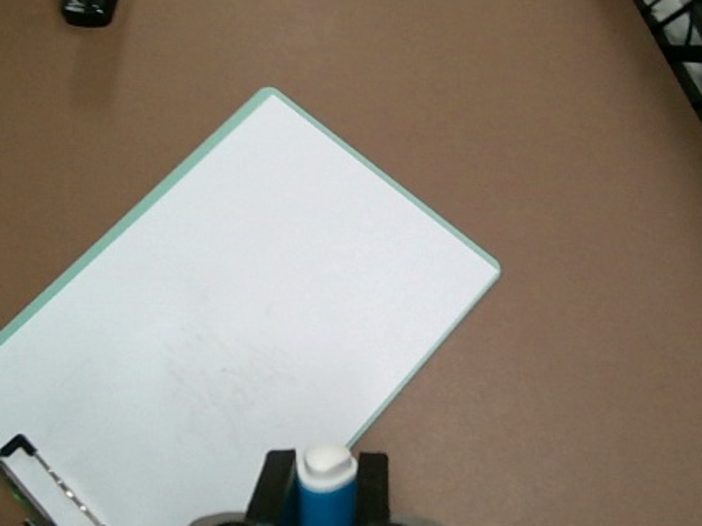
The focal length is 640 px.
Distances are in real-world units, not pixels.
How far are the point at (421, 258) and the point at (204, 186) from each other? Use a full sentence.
The direct distance between the point at (421, 258) and the point at (204, 186) works out to 161 millimetres.
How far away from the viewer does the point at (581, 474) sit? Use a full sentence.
From where the picture was taken, the point at (581, 474) is about 373 millimetres away.
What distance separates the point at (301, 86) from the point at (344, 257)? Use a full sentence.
The Euclidean distance from the point at (301, 86) to the point at (344, 257) measures 141 millimetres.
